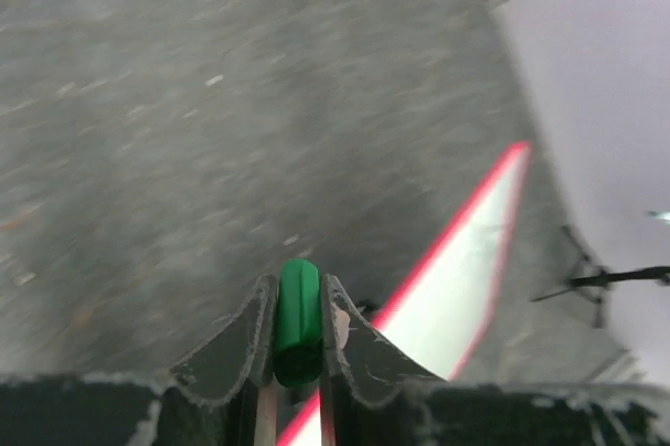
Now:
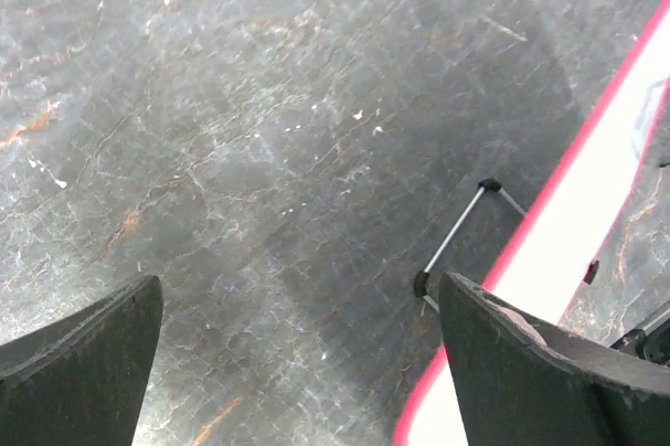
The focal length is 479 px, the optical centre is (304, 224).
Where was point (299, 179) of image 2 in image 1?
[234, 291]
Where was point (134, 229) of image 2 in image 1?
[83, 324]
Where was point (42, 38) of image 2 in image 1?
[29, 153]
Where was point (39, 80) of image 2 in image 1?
[20, 187]
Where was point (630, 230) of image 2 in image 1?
[508, 353]
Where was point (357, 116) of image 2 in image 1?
[290, 240]
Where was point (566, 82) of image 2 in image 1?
hidden
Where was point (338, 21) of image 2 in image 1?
[281, 162]
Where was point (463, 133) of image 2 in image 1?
[375, 261]
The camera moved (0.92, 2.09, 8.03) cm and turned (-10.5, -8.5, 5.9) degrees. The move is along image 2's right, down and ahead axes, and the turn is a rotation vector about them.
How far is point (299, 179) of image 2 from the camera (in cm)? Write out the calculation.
Match in image 1: (234, 291)
Lens distortion: small
Corrected for the turn = (234, 291) rotated by (10.5, 8.5, -5.9) degrees = (309, 206)
Shift in y = 206 − 179 = 27 px
Pixels from centre = 206 − 224 = -18 px
Depth = (focal length × move down − pixels from centre × move ahead) / shift = (479 × 2.09 − (-18) × 8.03) / 27 = (1001.11 − (-144.54)) / 27 = 1145.65 / 27 = 42.4 cm
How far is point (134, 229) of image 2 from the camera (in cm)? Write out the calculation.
Match in image 1: (83, 324)
Lens distortion: small
Corrected for the turn = (83, 324) rotated by (10.5, 8.5, -5.9) degrees = (174, 249)
Shift in x = 174 − 134 = 40 px
Pixels from centre = 174 − 304 = -130 px
Depth = (focal length × move right − pixels from centre × move ahead) / shift = (479 × 0.92 − (-130) × 8.03) / 40 = (440.68 − (-1043.9)) / 40 = 1484.58 / 40 = 37.1 cm
